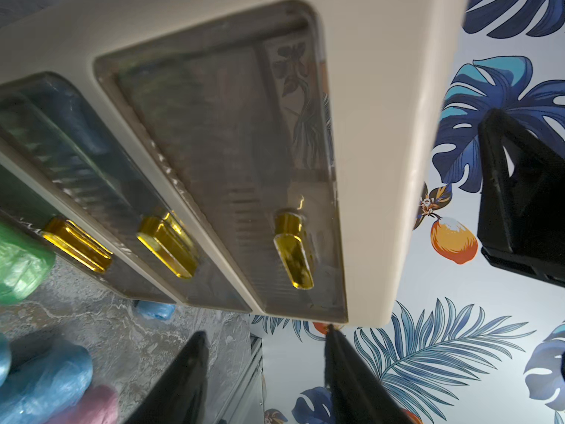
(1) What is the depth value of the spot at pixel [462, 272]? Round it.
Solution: 52 cm
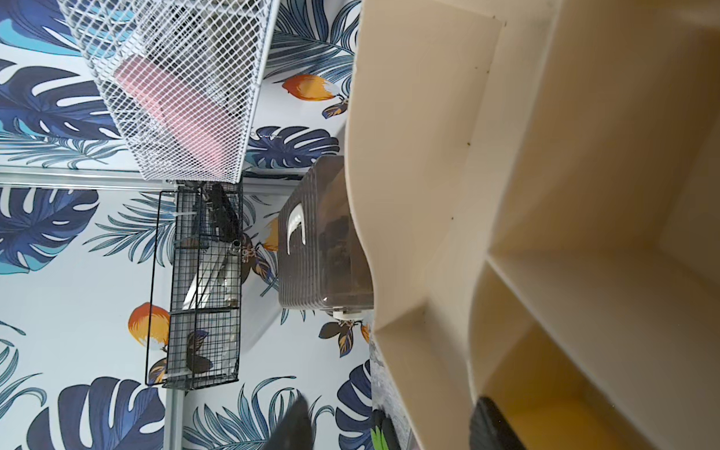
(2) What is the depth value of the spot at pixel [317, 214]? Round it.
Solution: 48 cm
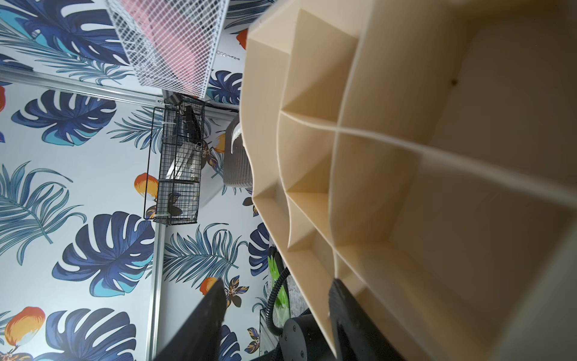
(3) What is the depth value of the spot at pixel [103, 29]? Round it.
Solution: 40 cm
